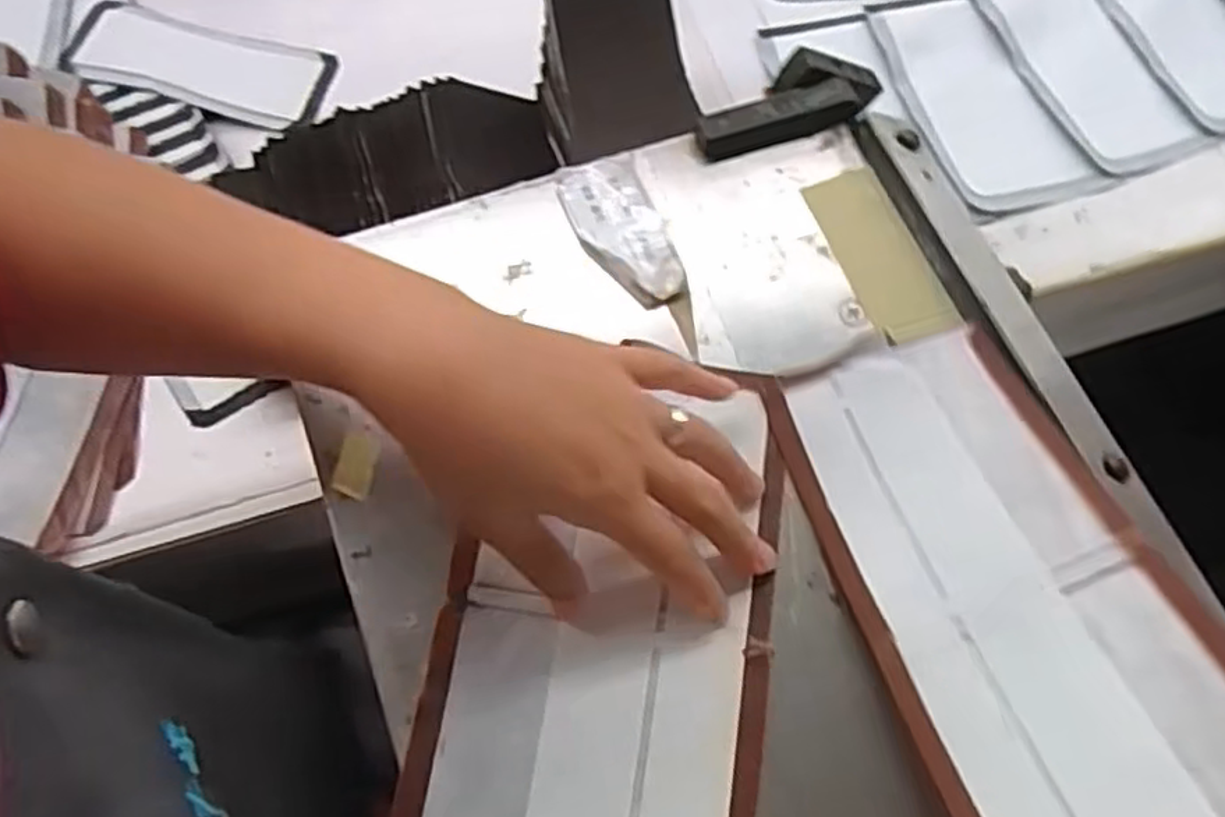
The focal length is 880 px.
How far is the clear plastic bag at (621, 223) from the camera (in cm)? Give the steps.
Endpoints: (581, 165), (668, 304)
Actual size ~ 7.4 cm
Size in the image = sqrt((668 - 581)**2 + (304 - 165)**2) = 164 px
Depth = focal length * actual size / size in the image = 880 * 7.4 / 164 = 39.7 cm
